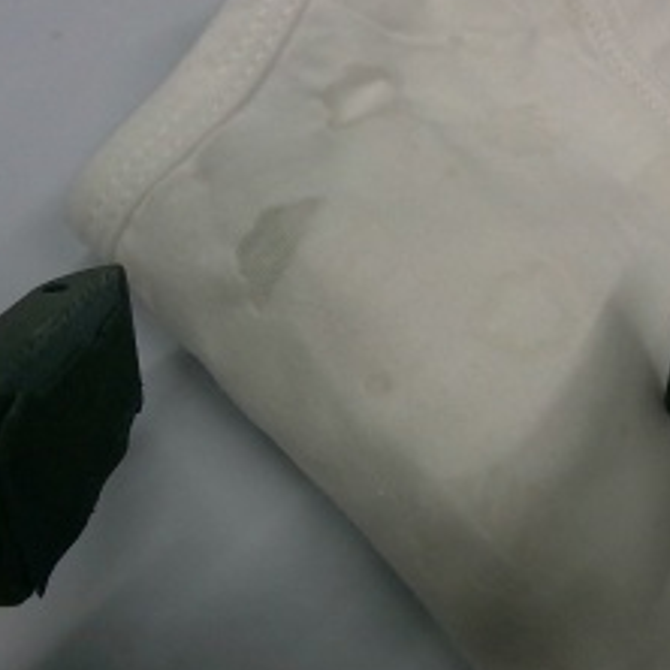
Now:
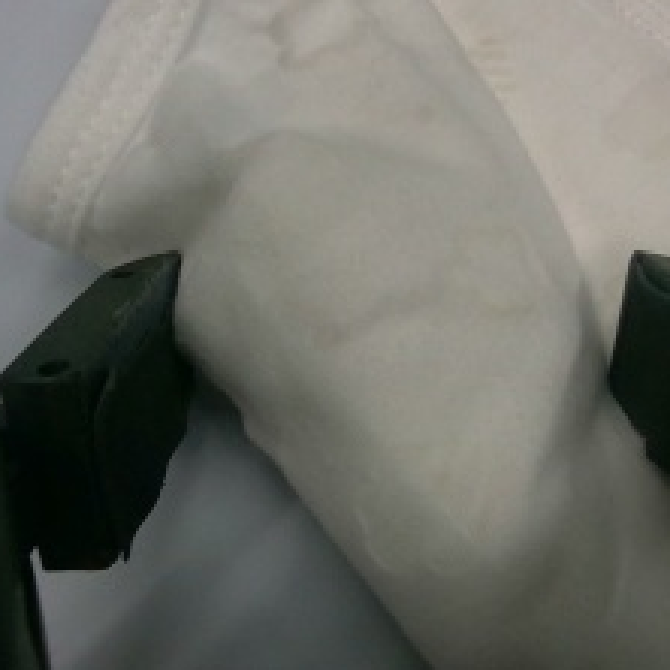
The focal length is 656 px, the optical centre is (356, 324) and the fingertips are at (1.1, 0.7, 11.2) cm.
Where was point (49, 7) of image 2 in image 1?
[117, 36]
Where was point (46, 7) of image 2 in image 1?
[114, 36]
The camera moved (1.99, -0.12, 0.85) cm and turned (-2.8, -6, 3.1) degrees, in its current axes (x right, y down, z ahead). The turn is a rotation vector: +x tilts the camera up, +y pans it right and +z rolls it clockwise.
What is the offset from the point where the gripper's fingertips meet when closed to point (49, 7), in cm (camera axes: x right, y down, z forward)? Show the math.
Match in image 1: (117, 36)
Lens distortion: small
With the camera's turn undone = (117, 36) rotated by (2.8, 6, -3.1) degrees = (172, 19)
Parallax in x = 172 − 49 = 123 px
Pixels from centre = 172 − 356 = -184 px
Depth = (focal length × move right − pixels from centre × move ahead) / parallax = (656 × 1.99 − (-184) × 0.85) / 123 = (1305.44 − (-156.4)) / 123 = 1461.84 / 123 = 11.9 cm
Right of the camera = (x − centre x) × depth / focal length = (49 − 356) × 11.9 / 656 = -5.6 cm
Down from the camera = (y − centre y) × depth / focal length = (7 − 324) × 11.9 / 656 = -5.8 cm
From the fingertips = (right, down, depth) − fingertips = (-5.6, -5.8, 11.9) − (1.1, 0.7, 11.2) = (-6.7, -6.5, 0.7) cm
If I closed now, would that point be between the fingertips? no
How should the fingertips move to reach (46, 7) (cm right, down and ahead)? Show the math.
Match in image 1: (114, 36)
Lens distortion: small
With the camera's turn undone = (114, 36) rotated by (2.8, 6, -3.1) degrees = (169, 19)
Parallax in x = 169 − 46 = 123 px
Pixels from centre = 169 − 356 = -187 px
Depth = (focal length × move right − pixels from centre × move ahead) / parallax = (656 × 1.99 − (-187) × 0.85) / 123 = (1305.44 − (-158.95)) / 123 = 1464.39 / 123 = 11.9 cm
Right of the camera = (x − centre x) × depth / focal length = (46 − 356) × 11.9 / 656 = -5.6 cm
Down from the camera = (y − centre y) × depth / focal length = (7 − 324) × 11.9 / 656 = -5.8 cm
From the fingertips = (right, down, depth) − fingertips = (-5.6, -5.8, 11.9) − (1.1, 0.7, 11.2) = (-6.7, -6.5, 0.7) cm
If I closed now, would that point be between the fingertips? no
